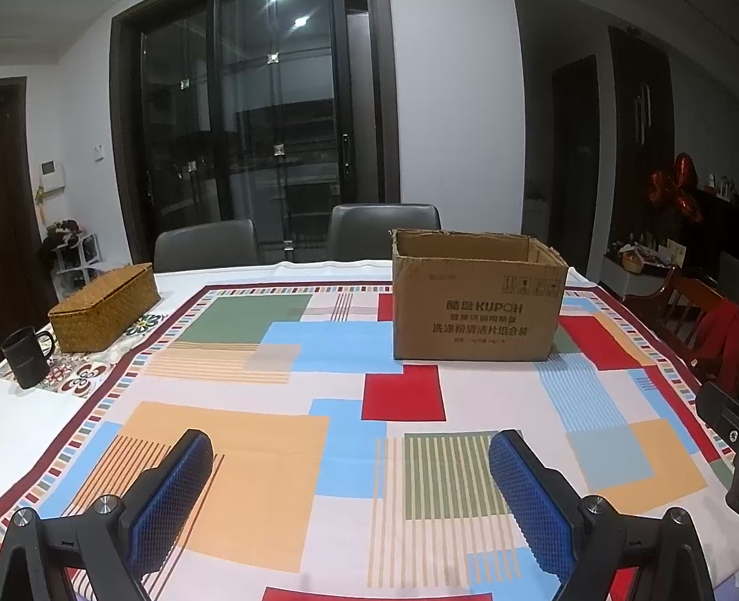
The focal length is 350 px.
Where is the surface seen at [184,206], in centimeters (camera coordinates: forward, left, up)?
(176.2, 106.6, 57.8)

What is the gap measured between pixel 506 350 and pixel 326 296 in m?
0.379

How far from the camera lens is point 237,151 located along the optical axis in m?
1.593

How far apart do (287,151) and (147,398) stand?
1492 mm

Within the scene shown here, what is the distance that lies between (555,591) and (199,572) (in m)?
0.290

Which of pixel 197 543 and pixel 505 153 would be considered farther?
pixel 505 153

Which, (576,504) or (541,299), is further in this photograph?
(541,299)

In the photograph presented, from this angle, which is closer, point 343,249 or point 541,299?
point 541,299

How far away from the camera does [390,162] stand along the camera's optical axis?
148.8 centimetres

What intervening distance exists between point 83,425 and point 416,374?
18.81 inches

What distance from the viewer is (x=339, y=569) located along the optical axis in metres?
0.207

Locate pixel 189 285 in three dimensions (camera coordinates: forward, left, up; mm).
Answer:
(811, 467, 47)

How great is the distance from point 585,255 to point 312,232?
2.428 metres

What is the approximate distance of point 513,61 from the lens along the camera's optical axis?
1222mm

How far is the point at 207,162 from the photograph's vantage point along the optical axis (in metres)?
1.637

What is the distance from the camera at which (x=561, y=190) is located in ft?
10.173

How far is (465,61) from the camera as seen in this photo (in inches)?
49.28

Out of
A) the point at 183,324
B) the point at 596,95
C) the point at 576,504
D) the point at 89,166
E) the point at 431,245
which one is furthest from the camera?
the point at 596,95

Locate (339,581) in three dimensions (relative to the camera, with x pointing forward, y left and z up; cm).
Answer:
(19.8, 2.0, -21.2)

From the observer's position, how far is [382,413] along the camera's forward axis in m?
0.380

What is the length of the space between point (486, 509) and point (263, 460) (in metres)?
0.225

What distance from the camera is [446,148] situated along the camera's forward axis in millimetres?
1437

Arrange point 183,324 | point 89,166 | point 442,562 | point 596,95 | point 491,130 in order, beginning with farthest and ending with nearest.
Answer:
point 596,95, point 89,166, point 491,130, point 183,324, point 442,562
